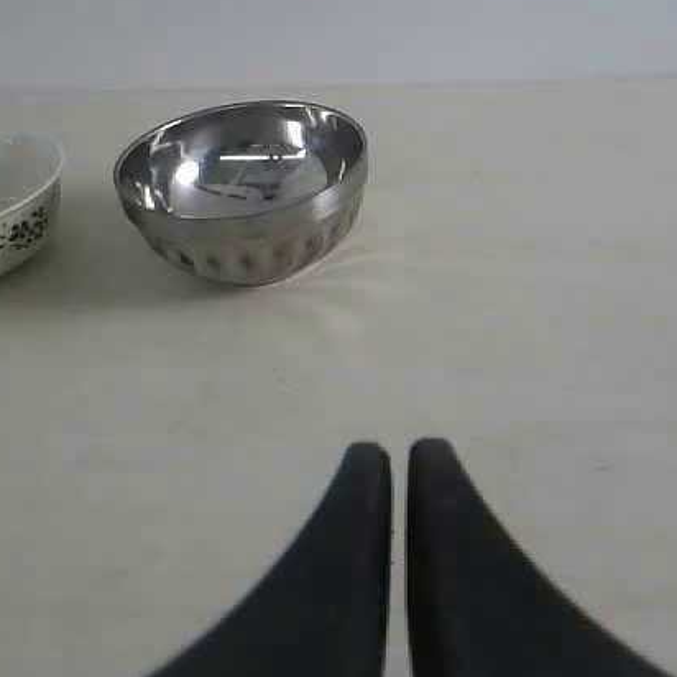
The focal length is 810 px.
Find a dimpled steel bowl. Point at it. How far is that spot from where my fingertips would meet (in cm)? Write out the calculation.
Where the fingertips would meet: pixel (398, 497), depth ≈ 12.0 cm
Dimpled steel bowl: pixel (245, 191), depth ≈ 47.5 cm
Forward = object depth - fingertip depth = 47.5 - 12.0 = 35.5 cm
Right of the fingertips ≈ -9.1 cm
Down from the fingertips ≈ -8.5 cm
Total distance = sqrt(forward^2 + right^2 + down^2) = sqrt(35.5^2 + (-9.1)^2 + (-8.5)^2) = 37.6 cm
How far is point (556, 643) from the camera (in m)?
0.069
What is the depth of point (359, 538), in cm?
8.8
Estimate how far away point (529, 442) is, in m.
0.348
